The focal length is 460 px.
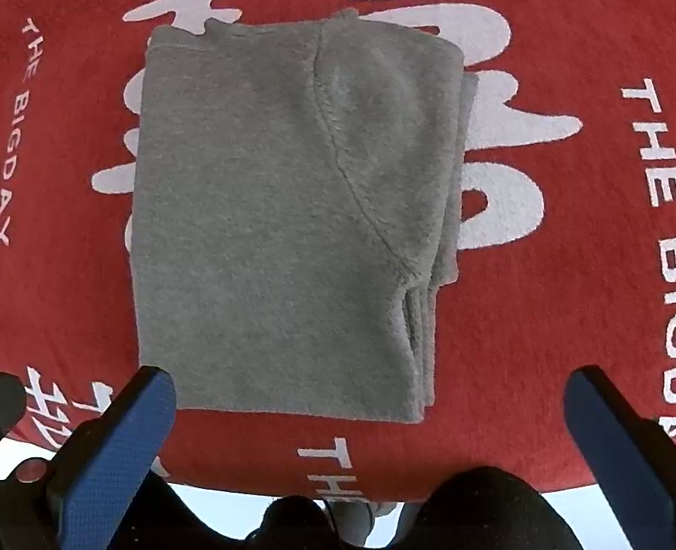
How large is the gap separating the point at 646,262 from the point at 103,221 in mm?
441

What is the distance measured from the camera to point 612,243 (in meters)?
0.278

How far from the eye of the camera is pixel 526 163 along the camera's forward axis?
0.292 m

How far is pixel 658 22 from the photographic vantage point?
0.935 feet

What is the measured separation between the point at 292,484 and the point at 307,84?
1.011ft

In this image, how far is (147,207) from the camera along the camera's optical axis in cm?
29.7

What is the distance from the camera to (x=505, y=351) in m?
0.295

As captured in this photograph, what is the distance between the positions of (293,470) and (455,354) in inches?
6.42

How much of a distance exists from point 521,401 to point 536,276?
0.087 metres

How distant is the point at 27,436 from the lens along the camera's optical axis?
46.3 cm

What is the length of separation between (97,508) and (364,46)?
0.284 m

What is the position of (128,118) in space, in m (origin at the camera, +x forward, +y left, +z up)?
(0.381, 0.197, 0.140)

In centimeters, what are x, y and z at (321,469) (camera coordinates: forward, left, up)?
(34.4, 1.5, -15.3)

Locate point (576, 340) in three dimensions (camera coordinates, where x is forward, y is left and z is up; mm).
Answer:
(283, -160, -47)

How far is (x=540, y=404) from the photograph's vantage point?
292 mm

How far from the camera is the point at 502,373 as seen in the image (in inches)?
11.66

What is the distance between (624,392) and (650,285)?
3.10 inches

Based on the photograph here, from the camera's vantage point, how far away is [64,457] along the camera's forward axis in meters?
0.082
